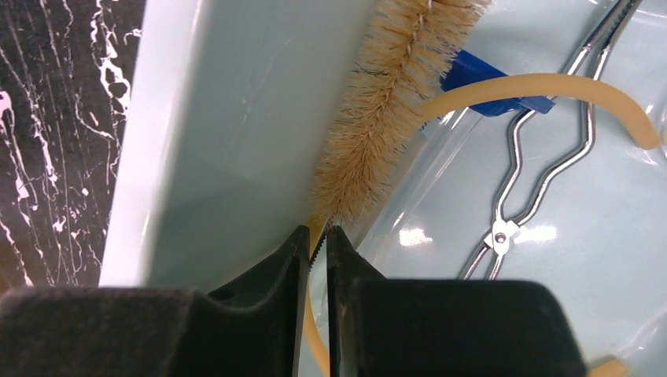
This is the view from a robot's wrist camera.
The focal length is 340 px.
1. Assess: does a 2 centimeters forward motion of the gripper take the fingertips past the amber rubber hose located at 531,84?
A: No
B: Yes
A: No
2. Which way do you shift the gripper sideways to widen the gap between it and the amber rubber hose located at 531,84?
A: left
B: right
A: left
3. Hey, the place where the tan bristle brush located at 418,31 is: how would the amber rubber hose located at 531,84 have to move to get there, in the camera's left/right, up/down and forward/back?
A: left: 4 centimeters, up: 3 centimeters, forward: 1 centimeter
B: right: 4 centimeters, down: 3 centimeters, forward: 1 centimeter
C: right: 4 centimeters, up: 3 centimeters, forward: 1 centimeter
D: left: 4 centimeters, down: 3 centimeters, forward: 1 centimeter
A: left: 4 centimeters, up: 3 centimeters, forward: 1 centimeter
